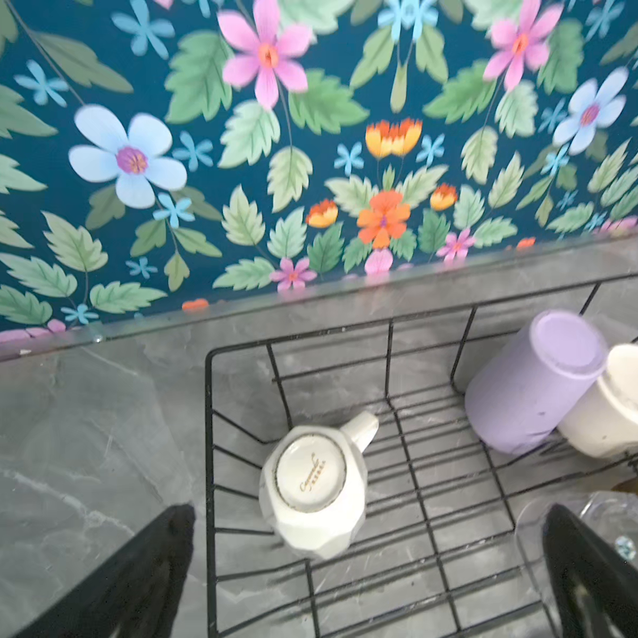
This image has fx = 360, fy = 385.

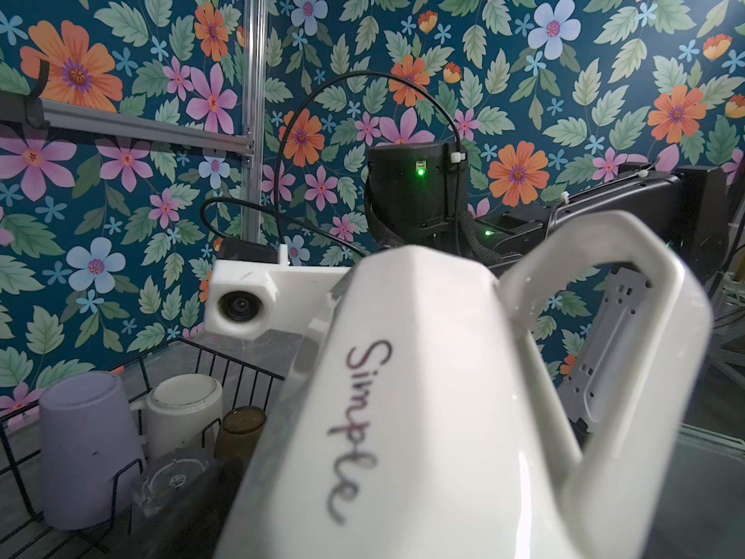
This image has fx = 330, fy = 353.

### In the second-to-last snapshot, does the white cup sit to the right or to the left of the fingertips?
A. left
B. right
B

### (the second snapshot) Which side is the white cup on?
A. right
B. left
B

